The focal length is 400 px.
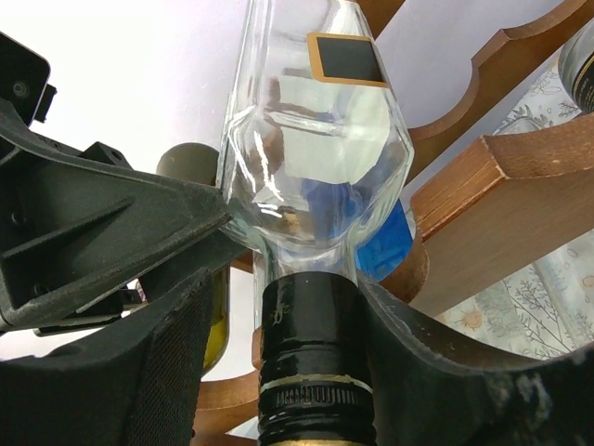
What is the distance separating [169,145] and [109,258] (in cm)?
35.7

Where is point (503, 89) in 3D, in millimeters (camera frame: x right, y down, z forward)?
(155, -100, 307)

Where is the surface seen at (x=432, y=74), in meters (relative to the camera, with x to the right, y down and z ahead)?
(0.161, -0.176, 0.484)

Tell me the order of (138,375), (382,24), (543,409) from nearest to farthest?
1. (543,409)
2. (138,375)
3. (382,24)

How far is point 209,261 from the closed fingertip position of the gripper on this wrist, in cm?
5.6

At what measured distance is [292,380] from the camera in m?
0.100

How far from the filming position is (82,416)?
0.176 ft

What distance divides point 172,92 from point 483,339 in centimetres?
40.7

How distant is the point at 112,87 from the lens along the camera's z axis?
429mm

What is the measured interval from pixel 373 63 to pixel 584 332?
28.2 cm

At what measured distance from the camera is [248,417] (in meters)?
0.219

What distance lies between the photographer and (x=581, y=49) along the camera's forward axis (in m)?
0.283

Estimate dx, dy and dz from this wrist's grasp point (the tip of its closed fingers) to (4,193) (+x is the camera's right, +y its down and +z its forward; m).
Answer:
(-0.107, -0.031, 0.001)

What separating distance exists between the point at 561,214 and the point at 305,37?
0.108 metres

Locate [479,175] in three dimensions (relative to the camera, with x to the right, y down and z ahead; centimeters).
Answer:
(4.3, -1.1, 9.6)

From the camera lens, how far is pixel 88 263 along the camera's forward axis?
14.6 cm

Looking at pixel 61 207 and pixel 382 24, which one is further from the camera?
pixel 382 24

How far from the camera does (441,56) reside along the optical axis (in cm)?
47.3

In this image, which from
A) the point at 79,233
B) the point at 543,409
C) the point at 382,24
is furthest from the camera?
the point at 382,24

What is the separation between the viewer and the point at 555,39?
0.925ft

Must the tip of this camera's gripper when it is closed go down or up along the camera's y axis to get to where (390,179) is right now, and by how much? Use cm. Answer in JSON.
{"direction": "up", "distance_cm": 3.4}

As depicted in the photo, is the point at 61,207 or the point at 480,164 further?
the point at 61,207

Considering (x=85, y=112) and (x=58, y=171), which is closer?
(x=58, y=171)

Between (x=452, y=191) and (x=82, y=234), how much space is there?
0.420 ft

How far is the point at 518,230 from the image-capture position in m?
0.105

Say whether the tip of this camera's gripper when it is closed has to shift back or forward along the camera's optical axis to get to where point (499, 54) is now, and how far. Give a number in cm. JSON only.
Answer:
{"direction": "forward", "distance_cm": 13.6}

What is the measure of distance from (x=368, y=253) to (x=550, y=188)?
0.196 meters
